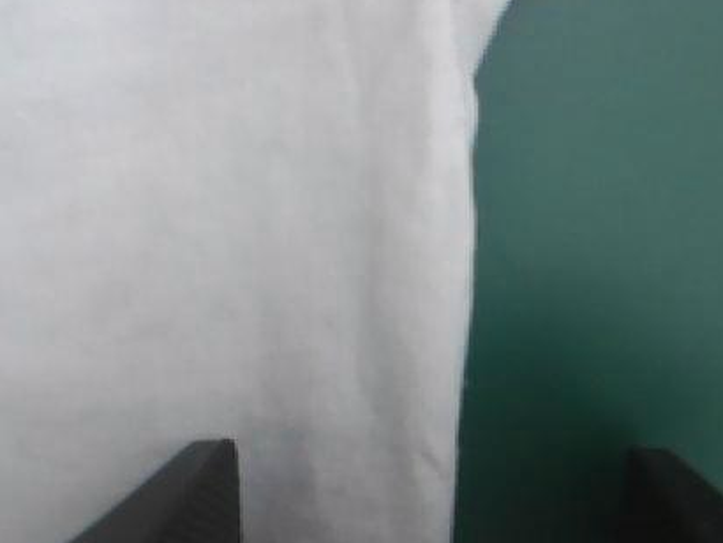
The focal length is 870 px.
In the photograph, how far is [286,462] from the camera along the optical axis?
0.128 meters

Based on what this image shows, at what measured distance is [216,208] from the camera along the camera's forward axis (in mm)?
126

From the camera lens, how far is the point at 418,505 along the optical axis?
0.417ft

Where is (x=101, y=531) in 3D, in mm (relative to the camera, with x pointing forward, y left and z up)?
(94, 27, -27)

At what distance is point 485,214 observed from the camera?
4.95 inches

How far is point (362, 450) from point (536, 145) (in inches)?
2.00

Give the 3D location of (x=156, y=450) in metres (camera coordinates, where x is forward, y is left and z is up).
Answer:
(0.129, 0.030, -0.026)

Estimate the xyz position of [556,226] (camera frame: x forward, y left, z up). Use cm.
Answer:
(12.6, -2.8, 0.7)

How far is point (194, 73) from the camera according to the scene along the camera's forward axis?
0.123 m

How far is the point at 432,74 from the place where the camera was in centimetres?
12.1

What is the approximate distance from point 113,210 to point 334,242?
0.031 meters

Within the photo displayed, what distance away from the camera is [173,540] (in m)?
0.095

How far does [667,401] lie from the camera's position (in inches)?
5.05

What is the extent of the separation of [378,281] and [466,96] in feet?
0.096

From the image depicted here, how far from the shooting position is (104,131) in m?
0.125

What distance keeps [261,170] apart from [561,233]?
0.145 feet

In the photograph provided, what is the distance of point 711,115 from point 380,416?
0.211 ft
